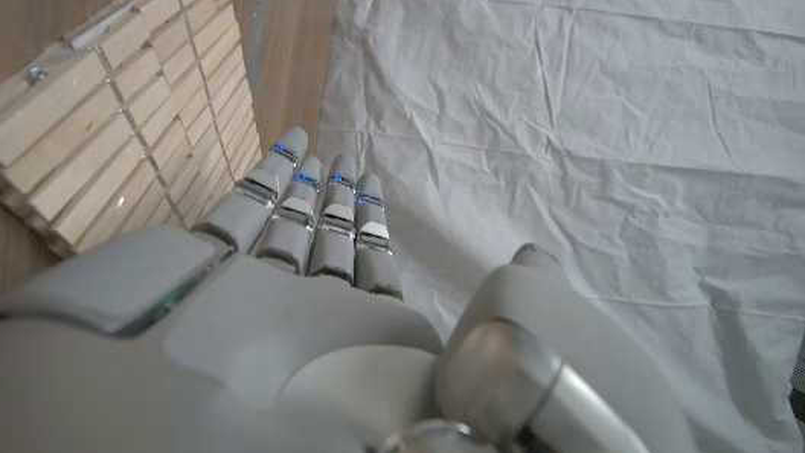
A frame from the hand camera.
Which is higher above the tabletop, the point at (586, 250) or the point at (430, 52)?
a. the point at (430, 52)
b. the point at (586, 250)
b. the point at (586, 250)
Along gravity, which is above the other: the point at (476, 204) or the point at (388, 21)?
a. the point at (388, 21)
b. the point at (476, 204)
b. the point at (476, 204)
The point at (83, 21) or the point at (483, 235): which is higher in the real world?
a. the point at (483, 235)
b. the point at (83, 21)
a. the point at (483, 235)
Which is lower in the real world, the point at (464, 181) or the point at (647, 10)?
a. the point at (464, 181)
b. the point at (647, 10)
a. the point at (464, 181)
